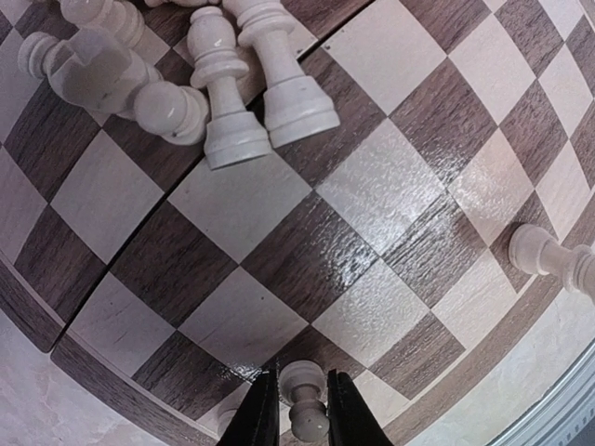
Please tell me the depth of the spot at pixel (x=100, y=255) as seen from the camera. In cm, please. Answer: 8.9 cm.
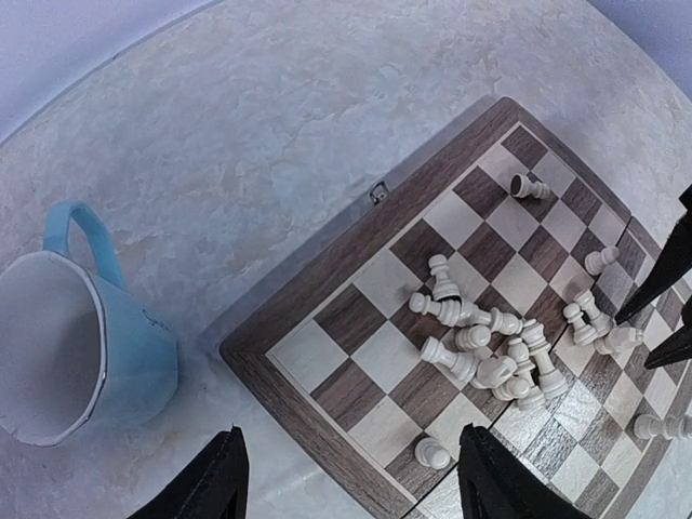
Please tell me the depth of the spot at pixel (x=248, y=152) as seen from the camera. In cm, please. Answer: 27.4 cm.
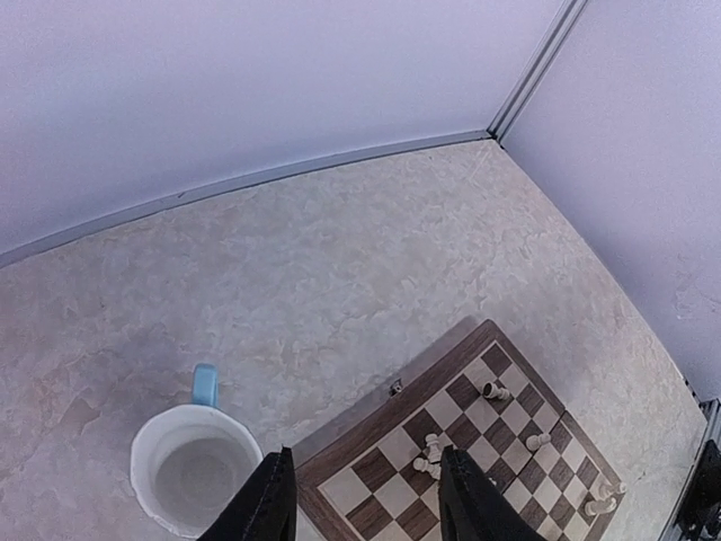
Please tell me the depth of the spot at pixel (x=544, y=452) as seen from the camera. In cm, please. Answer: 36.1 cm.
